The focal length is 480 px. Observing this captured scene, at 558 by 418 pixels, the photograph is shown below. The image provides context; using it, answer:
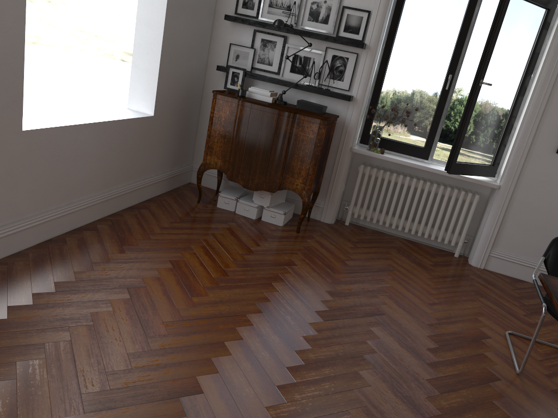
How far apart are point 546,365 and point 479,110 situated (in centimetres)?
239

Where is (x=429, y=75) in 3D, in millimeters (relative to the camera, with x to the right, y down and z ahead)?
(1584, -1512, 5079)

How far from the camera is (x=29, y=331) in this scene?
2.66 m

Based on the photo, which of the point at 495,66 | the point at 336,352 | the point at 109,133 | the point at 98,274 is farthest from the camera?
the point at 495,66

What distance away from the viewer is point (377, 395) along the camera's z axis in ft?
9.05

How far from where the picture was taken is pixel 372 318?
3.61 meters

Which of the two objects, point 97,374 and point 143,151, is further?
point 143,151

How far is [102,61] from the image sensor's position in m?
22.6

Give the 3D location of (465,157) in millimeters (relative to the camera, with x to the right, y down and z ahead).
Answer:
(1849, -615, 4787)

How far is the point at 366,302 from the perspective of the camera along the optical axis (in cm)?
383

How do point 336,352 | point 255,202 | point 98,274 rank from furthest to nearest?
point 255,202 > point 98,274 > point 336,352

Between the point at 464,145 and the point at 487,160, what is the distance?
0.46m

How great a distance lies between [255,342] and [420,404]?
1034 millimetres

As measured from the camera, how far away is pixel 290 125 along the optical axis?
15.3 ft

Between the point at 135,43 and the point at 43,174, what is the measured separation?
68.7 inches

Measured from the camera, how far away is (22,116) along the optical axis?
3165 millimetres

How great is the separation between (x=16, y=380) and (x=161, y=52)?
322cm

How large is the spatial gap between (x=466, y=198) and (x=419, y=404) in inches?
118

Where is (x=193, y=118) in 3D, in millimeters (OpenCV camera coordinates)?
(-983, -1154, 5534)

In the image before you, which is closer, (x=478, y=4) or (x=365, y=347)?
(x=365, y=347)

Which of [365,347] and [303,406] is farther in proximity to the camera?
[365,347]

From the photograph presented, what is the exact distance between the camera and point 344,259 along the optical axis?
4.58m

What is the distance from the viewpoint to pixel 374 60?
494 cm
